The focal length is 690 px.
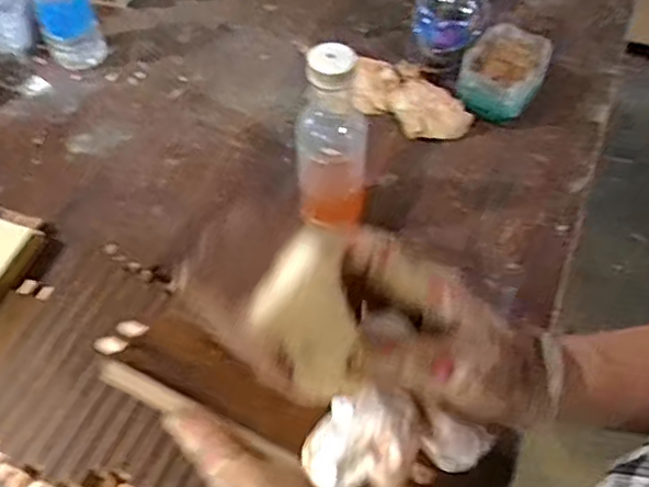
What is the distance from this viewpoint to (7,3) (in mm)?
832

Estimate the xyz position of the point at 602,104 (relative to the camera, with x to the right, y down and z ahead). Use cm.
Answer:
(31.8, -15.9, 79.5)

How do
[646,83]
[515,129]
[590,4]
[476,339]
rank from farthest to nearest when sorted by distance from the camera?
[646,83], [590,4], [515,129], [476,339]

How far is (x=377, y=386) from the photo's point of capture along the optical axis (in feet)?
0.979

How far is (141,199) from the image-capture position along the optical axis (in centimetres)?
73.8

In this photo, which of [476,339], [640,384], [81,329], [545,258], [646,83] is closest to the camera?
[476,339]

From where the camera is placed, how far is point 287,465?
366mm

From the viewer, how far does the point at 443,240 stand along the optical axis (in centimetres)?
70.0

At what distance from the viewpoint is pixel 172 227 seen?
710 mm

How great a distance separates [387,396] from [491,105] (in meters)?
0.531

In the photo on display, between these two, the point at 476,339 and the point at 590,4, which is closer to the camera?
the point at 476,339

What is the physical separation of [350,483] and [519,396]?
92 mm

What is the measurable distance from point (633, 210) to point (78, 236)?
1.302 metres

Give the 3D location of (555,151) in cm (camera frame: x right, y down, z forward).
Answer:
(25.2, -10.0, 75.7)

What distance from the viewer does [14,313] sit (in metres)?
0.633

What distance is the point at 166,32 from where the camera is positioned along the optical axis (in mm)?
923

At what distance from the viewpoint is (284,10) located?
89.7cm

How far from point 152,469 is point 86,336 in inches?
4.84

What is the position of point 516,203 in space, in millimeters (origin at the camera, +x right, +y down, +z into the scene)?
(201, -42, 724)

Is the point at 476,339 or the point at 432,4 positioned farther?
the point at 432,4

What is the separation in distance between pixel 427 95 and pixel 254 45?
0.249m

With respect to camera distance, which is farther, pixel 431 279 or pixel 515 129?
pixel 515 129

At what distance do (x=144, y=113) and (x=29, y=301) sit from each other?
0.272 m
